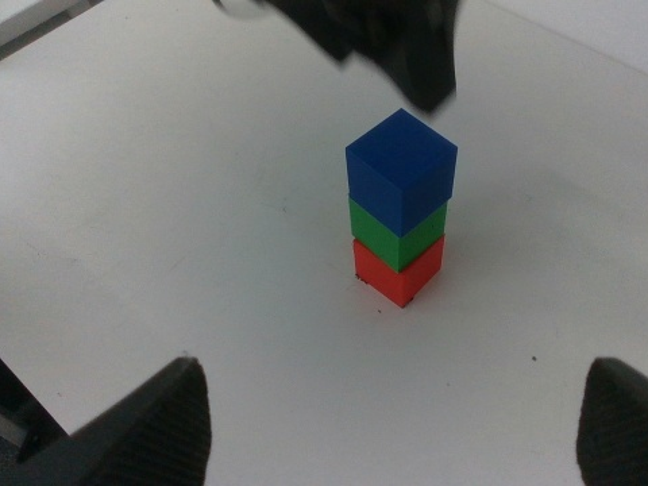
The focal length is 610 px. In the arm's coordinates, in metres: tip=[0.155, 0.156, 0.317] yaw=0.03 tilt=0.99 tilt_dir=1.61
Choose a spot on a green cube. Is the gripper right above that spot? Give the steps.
Green cube: at (396, 249)
Where the gripper would land: below the image
Gap right in the image: about 0.011 m
Gap up in the image: about 0.194 m
Image right, in the arm's axes = (cos(yaw), sin(yaw)) = (cos(0.03), sin(0.03)) = (1.000, 0.030)
Image up, in the arm's axes = (-sin(yaw), cos(yaw)) = (-0.030, 1.000)
Move = gap right * image right + gap up * image up = 0.011 * (1.000, 0.030) + 0.194 * (-0.030, 1.000) = (0.005, 0.194) m
New position = tip + move = (0.155, 0.156) + (0.005, 0.194) = (0.160, 0.350) m
Length of the move = sqrt(0.005^2 + 0.194^2) = 0.194 m
Lined up (within 0.02 m)? 0.194 >= 0.02, so no
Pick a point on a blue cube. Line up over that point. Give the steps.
Blue cube: at (402, 157)
Where the gripper would land: below the image
Gap right in the image: about 0.014 m
Gap up in the image: about 0.215 m
Image right, in the arm's axes = (cos(yaw), sin(yaw)) = (cos(0.03), sin(0.03)) = (1.000, 0.030)
Image up, in the arm's axes = (-sin(yaw), cos(yaw)) = (-0.030, 1.000)
Move = gap right * image right + gap up * image up = 0.014 * (1.000, 0.030) + 0.215 * (-0.030, 1.000) = (0.008, 0.215) m
New position = tip + move = (0.155, 0.156) + (0.008, 0.215) = (0.163, 0.371) m
Length of the move = sqrt(0.008^2 + 0.215^2) = 0.215 m
Already lined up (within 0.02 m)? 0.215 >= 0.02, so no
